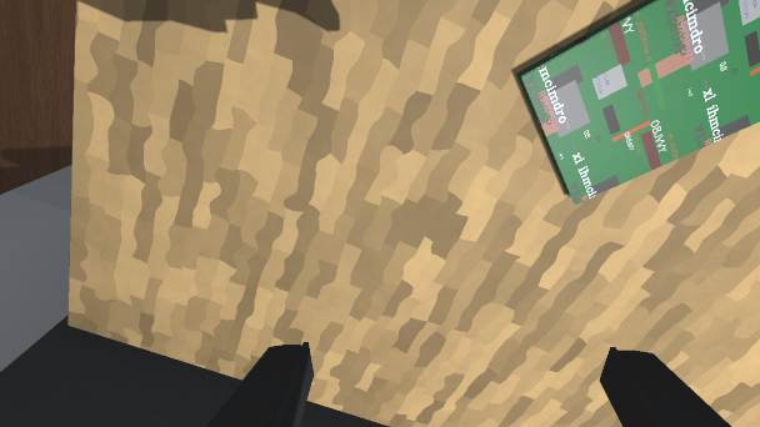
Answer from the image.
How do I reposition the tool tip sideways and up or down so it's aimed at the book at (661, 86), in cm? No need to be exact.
right: 21 cm, up: 2 cm
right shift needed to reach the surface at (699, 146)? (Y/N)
Y
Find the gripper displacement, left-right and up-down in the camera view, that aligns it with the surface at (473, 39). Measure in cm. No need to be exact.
right: 4 cm, up: 6 cm
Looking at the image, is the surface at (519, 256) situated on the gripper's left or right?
right
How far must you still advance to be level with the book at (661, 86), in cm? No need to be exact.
29 cm
